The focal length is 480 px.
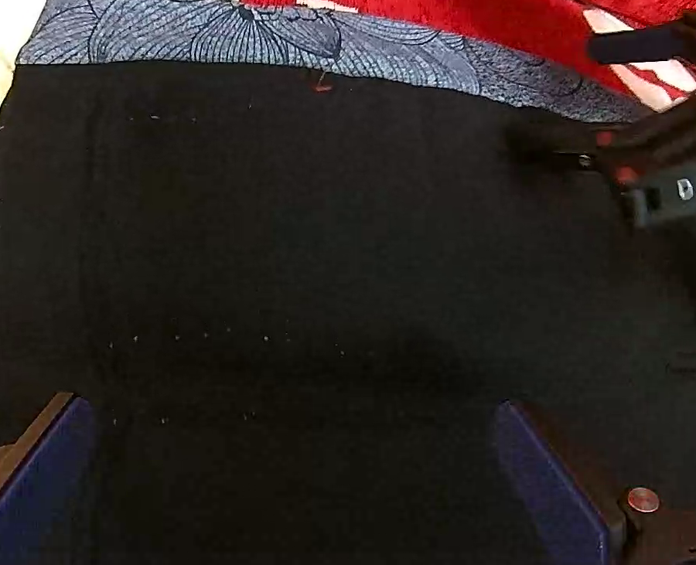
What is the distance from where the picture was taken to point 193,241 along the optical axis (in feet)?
0.496

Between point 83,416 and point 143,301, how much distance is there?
5.1 centimetres

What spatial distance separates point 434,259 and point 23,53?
0.190 meters

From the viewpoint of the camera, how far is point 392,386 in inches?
6.00

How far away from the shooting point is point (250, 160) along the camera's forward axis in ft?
0.533

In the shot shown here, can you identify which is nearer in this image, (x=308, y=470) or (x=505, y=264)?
(x=308, y=470)

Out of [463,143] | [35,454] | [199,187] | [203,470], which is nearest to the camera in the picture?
[35,454]

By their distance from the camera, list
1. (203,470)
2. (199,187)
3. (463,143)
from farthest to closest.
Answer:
(463,143), (199,187), (203,470)

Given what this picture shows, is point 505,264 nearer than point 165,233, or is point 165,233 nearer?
point 165,233

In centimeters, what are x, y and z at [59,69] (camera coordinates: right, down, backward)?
(-11.5, -8.6, -15.4)

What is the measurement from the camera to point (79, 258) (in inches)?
5.53

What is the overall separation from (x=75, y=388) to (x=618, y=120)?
0.279 metres

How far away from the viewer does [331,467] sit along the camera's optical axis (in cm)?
14.0

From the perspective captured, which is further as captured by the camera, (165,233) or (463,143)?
(463,143)

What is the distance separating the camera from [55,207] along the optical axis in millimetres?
142

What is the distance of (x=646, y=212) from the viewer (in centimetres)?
14.9

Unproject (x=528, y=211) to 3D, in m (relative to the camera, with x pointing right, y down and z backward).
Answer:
(0.074, -0.028, -0.185)

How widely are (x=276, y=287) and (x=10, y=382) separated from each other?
0.096 meters

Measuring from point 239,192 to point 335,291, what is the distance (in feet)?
0.154

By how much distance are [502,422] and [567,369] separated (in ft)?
0.252

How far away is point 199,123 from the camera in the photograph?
0.161m

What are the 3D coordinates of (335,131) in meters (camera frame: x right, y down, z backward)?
(-0.004, -0.056, -0.173)

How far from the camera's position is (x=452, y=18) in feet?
0.765
